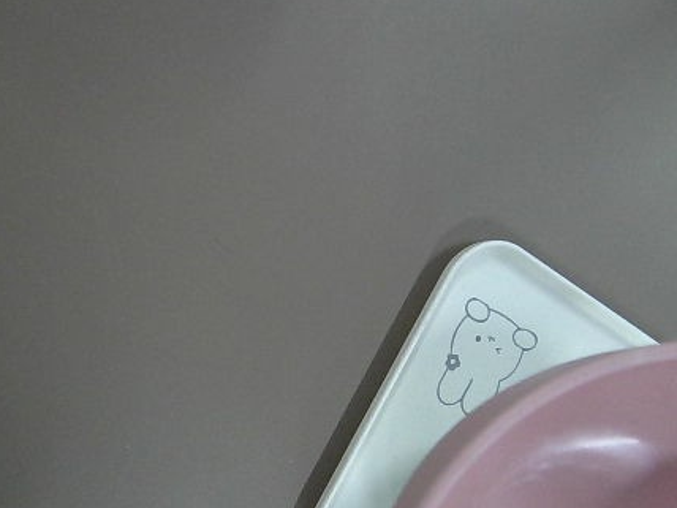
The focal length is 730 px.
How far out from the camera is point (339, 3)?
364mm

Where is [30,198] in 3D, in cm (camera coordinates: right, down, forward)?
(-13.5, -2.4, 31.9)

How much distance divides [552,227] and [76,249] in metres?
0.272

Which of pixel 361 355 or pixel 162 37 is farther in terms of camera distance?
pixel 361 355

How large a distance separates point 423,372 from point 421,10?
19.7 cm

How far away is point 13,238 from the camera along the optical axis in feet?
1.045

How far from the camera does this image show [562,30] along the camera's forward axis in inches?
16.66

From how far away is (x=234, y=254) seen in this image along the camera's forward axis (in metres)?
0.363

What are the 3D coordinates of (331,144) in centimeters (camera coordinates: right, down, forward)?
(-0.4, -5.5, 37.5)

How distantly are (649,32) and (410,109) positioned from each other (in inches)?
6.66

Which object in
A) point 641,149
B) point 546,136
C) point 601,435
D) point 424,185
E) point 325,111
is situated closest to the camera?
point 601,435

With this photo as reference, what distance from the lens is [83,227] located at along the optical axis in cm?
33.0

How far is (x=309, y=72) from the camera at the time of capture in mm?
364

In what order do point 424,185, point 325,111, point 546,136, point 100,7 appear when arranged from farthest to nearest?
1. point 546,136
2. point 424,185
3. point 325,111
4. point 100,7

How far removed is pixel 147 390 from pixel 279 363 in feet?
0.225

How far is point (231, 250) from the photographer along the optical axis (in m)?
0.362

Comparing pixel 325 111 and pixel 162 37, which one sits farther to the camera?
pixel 325 111

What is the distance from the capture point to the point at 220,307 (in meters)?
0.364

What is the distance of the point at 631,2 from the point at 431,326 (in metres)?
0.224

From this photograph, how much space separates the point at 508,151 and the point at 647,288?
0.483 feet

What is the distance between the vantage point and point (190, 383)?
0.364 meters

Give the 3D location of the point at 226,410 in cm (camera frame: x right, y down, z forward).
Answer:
(-5.7, 8.1, 37.5)

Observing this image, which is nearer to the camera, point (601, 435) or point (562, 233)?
point (601, 435)
